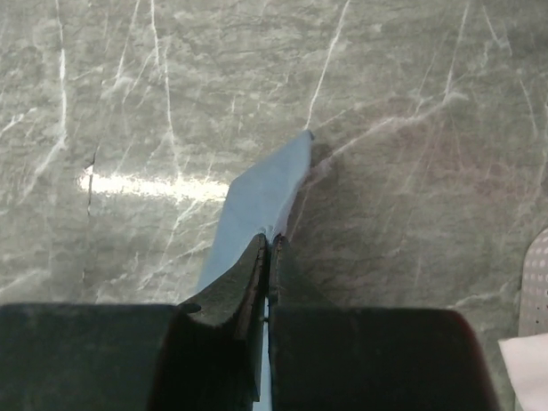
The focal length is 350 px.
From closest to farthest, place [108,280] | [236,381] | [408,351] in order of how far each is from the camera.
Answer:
[408,351], [236,381], [108,280]

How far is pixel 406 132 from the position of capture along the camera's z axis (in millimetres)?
327

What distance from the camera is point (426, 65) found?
0.327 meters

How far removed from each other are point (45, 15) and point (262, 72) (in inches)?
9.15

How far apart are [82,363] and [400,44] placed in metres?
0.370

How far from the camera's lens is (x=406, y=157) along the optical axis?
326 mm

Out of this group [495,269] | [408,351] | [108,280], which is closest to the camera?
[408,351]

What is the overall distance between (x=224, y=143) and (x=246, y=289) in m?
0.267

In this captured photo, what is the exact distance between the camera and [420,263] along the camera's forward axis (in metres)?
0.323

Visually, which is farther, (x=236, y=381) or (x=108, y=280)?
(x=108, y=280)

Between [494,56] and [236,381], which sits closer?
[236,381]

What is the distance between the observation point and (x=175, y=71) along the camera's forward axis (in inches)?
13.60

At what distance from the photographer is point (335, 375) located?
0.030m

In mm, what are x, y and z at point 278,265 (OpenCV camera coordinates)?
(2, 18, 107)

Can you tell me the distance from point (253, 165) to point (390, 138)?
0.133 m

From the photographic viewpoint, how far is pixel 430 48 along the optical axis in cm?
32.7

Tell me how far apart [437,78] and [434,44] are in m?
0.034

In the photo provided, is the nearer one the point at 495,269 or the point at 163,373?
the point at 163,373

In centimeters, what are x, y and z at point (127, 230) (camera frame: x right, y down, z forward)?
(-14.3, 2.5, 34.5)

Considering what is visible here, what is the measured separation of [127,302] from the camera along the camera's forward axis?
343 mm

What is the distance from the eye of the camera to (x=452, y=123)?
32.4 cm

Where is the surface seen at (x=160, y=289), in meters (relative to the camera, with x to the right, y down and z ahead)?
(-0.110, 0.081, 0.341)

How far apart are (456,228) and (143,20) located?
367 millimetres
